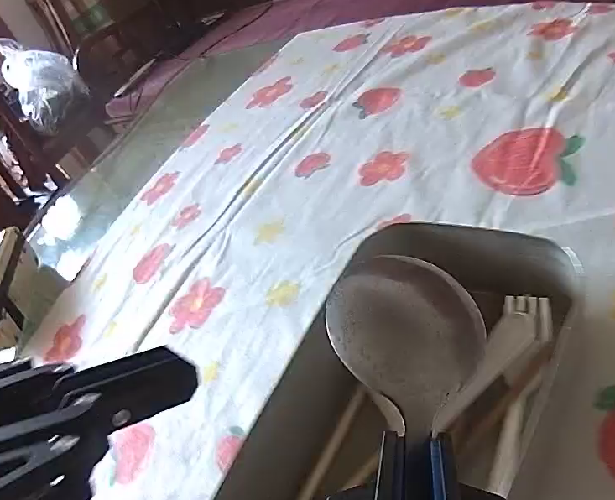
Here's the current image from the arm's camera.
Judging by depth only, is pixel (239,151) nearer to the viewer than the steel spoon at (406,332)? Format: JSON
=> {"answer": false}
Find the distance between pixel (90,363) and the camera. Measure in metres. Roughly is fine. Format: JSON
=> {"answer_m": 0.44}
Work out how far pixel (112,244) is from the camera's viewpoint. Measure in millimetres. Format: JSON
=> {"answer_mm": 570}
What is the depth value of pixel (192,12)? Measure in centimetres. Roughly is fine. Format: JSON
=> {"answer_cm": 178}
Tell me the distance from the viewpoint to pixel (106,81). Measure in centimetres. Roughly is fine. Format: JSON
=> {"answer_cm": 162}
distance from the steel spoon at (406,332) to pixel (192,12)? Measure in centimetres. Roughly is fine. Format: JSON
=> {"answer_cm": 195}
